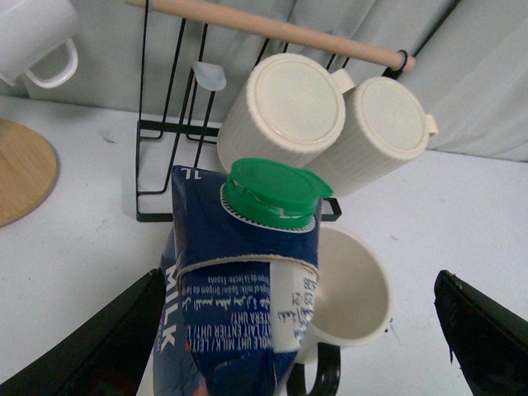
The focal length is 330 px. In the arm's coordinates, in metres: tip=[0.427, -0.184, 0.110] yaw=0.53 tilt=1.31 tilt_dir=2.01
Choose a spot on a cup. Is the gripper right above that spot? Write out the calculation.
Cup: at (35, 28)
Going straight down, the gripper lands at: (292, 271)
Error right in the image ~ -0.151 m
Error up in the image ~ 0.169 m
Image right, in the arm's axes = (cos(yaw), sin(yaw)) = (cos(0.53), sin(0.53)) = (0.863, 0.506)
Image up, in the arm's axes = (-sin(yaw), cos(yaw)) = (-0.506, 0.863)
Move = error right * image right + error up * image up = -0.151 * (0.863, 0.506) + 0.169 * (-0.506, 0.863) = (-0.216, 0.069) m
New position = tip + move = (0.427, -0.184) + (-0.216, 0.069) = (0.211, -0.115) m
Distance to move = sqrt((-0.216)**2 + 0.069**2) = 0.227 m
Lined up (within 0.02 m)? 0.227 >= 0.02, so no
